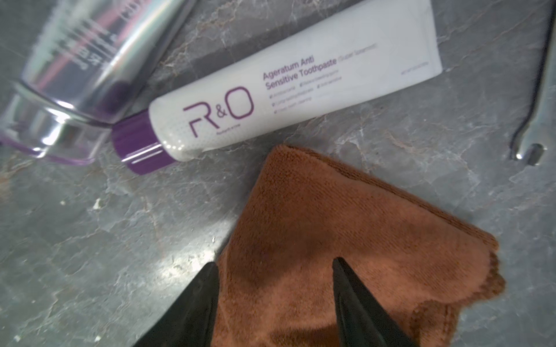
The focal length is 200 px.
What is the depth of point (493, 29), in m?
0.115
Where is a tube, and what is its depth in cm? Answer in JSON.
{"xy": [365, 53], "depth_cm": 9.2}
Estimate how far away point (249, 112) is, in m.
0.096
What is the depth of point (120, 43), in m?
0.087
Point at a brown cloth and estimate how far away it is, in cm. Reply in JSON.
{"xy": [321, 212], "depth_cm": 11.7}
